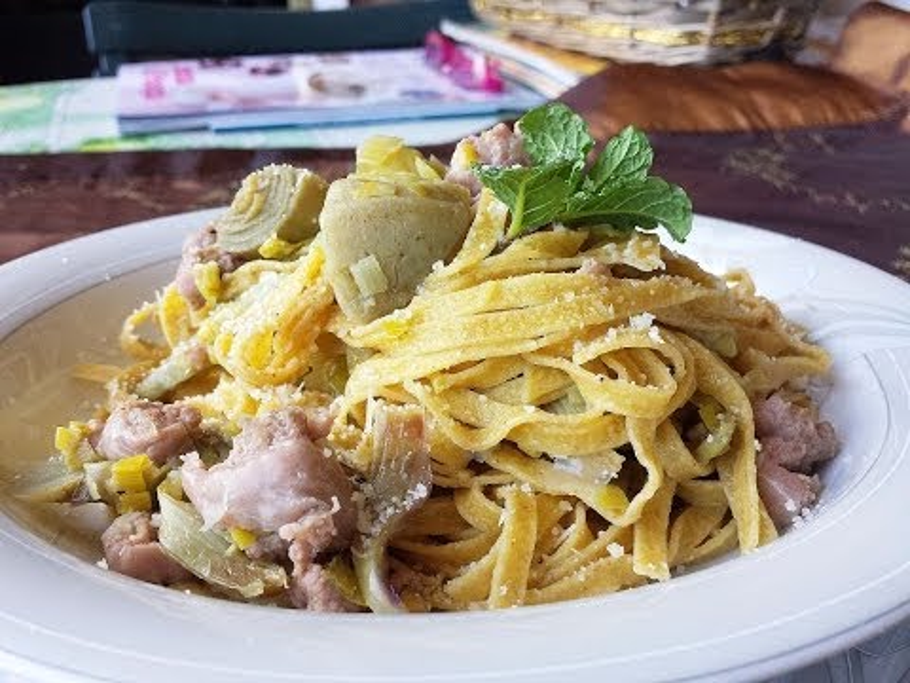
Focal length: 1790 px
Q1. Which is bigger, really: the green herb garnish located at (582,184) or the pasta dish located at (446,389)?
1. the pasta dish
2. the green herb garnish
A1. 1. the pasta dish

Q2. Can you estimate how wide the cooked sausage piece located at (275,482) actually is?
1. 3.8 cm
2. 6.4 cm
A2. 1. 3.8 cm

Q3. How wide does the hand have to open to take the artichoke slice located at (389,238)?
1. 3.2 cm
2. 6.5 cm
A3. 1. 3.2 cm

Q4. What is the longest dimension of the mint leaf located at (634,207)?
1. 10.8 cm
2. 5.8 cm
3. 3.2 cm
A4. 3. 3.2 cm

